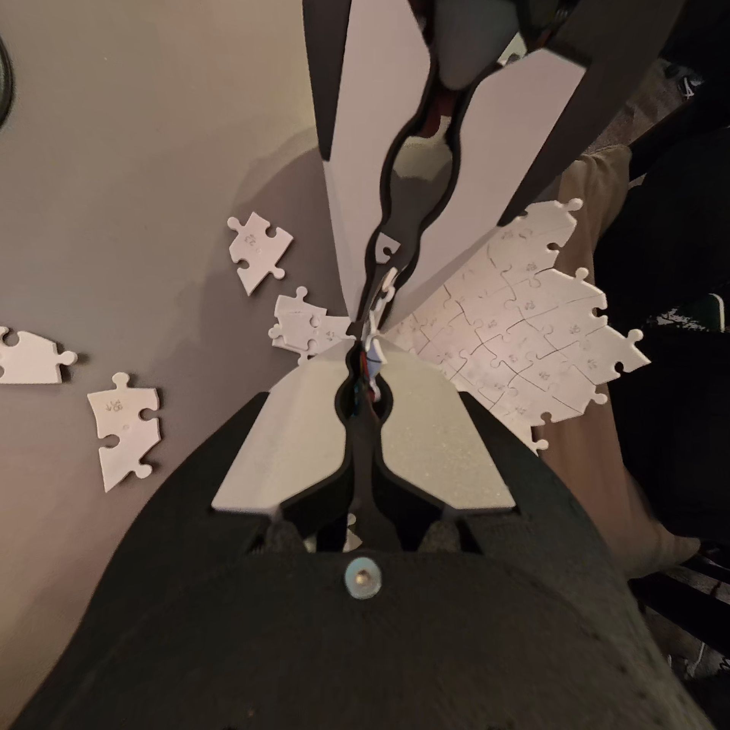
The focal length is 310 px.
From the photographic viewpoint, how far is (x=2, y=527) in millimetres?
115

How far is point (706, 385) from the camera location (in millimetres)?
206

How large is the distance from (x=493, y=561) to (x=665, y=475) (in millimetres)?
293

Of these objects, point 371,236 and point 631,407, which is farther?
point 631,407

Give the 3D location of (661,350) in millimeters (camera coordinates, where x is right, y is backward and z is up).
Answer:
(220, -227, 11)

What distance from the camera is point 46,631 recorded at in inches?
4.65

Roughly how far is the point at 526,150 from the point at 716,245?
0.221m

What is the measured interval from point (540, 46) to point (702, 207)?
0.239 meters

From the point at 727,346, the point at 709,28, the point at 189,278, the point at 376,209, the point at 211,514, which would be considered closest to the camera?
the point at 211,514

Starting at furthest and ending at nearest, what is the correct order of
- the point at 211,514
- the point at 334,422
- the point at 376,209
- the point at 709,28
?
the point at 709,28 → the point at 376,209 → the point at 334,422 → the point at 211,514

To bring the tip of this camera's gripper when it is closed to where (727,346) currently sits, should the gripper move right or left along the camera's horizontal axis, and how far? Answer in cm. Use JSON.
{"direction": "right", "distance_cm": 23.0}

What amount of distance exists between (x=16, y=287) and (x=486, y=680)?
0.188m

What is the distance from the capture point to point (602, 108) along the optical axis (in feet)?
0.270

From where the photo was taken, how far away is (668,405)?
0.749 feet

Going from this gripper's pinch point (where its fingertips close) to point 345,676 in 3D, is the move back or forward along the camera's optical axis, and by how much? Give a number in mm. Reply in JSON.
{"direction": "back", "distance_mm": 103}

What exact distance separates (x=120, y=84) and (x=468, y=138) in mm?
162

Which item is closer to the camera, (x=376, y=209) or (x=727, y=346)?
(x=376, y=209)

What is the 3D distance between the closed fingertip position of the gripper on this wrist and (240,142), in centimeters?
12.5

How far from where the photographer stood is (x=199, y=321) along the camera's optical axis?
14.6 cm

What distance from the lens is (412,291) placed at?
12.0 centimetres

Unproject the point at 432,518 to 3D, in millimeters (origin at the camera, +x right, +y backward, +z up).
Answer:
(14, -64, -32)

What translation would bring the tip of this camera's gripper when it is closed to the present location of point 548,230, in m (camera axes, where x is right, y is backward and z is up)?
(0.087, -0.004, 0.054)

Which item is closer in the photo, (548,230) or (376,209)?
(376,209)

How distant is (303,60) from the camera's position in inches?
6.90

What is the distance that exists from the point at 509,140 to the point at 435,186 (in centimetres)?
13.1

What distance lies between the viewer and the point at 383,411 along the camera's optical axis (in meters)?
0.102

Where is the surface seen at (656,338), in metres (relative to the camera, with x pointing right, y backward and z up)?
(0.218, -0.229, 0.020)
